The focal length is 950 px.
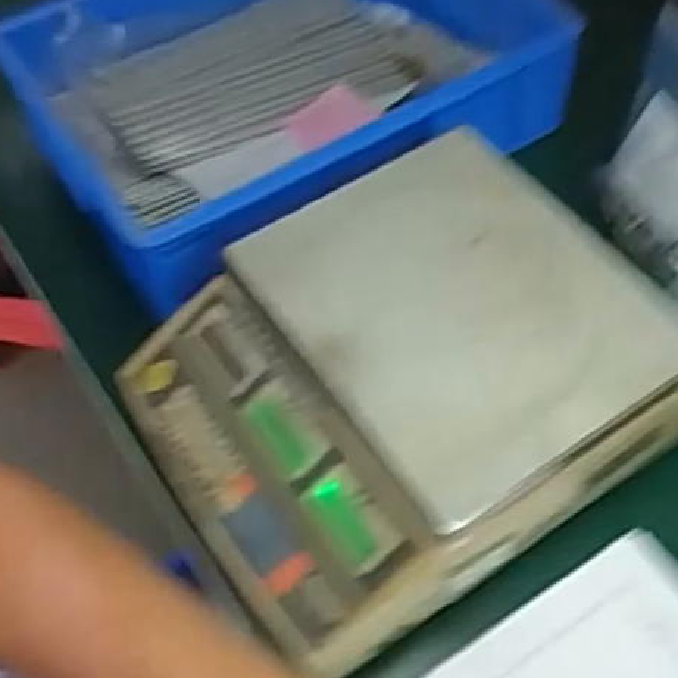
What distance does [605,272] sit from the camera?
60.7 centimetres

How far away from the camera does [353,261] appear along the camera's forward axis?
2.031ft

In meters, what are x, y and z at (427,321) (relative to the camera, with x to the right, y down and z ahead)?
(0.055, -0.011, 0.589)

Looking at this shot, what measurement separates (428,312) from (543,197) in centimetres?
12.8

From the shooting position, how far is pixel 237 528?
0.588m

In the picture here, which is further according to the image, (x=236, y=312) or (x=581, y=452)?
(x=236, y=312)

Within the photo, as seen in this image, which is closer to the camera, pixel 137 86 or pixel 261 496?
pixel 261 496

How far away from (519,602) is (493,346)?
0.531 ft

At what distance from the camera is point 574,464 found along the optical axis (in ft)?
1.815

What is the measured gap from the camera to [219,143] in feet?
2.584

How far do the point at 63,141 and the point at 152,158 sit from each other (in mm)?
85

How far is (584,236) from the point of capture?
62.4 cm

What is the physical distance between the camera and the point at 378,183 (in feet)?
2.175

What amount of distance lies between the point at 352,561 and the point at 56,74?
48.2cm

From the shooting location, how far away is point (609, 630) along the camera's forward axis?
587 millimetres

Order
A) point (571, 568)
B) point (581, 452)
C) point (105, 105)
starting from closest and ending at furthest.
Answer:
point (581, 452) → point (571, 568) → point (105, 105)

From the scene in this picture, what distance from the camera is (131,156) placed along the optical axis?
0.769 m

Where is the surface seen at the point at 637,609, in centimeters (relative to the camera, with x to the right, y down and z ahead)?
(18.5, 16.7, 59.1)

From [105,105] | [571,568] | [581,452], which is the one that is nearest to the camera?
[581,452]

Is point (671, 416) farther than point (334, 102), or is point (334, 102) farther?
point (334, 102)

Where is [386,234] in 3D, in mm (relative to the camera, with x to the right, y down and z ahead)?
(32, -70, 632)

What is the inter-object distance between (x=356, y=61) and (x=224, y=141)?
0.456 feet

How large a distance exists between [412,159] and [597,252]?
0.147 metres
